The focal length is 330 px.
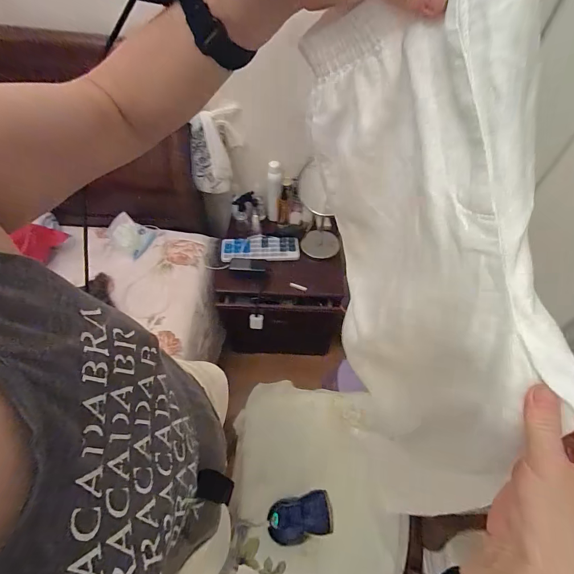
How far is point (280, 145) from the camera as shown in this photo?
3.689ft

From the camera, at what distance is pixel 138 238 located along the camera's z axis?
122.0 centimetres

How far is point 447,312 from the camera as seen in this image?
30.4 cm

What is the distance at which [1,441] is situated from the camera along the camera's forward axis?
0.173m

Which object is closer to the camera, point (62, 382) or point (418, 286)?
point (62, 382)

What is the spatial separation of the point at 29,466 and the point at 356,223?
358 millimetres

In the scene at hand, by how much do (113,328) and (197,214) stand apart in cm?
106.3

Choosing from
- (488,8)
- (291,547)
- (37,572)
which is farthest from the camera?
(291,547)

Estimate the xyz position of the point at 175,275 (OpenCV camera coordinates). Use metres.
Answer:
(-0.398, -0.042, 1.176)

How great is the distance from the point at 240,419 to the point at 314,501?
0.345 meters

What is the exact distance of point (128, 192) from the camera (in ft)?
3.929

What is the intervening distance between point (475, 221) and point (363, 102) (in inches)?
5.59

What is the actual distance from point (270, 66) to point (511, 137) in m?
0.867

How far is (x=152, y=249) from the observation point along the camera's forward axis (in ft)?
4.026

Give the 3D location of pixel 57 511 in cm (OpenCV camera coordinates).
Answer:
(-13.6, 13.3, 19.5)

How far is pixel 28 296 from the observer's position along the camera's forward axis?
21.6 centimetres

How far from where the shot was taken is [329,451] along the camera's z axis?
2.771 feet

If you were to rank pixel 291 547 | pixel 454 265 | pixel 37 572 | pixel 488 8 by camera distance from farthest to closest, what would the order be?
pixel 291 547 → pixel 454 265 → pixel 488 8 → pixel 37 572

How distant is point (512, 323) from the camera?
0.799 ft

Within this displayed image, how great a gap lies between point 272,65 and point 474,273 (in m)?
0.875

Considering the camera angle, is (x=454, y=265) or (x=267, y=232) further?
(x=267, y=232)

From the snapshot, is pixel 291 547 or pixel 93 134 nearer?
pixel 93 134

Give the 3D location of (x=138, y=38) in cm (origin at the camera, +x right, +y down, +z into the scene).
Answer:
(-13.9, -23.2, 30.7)
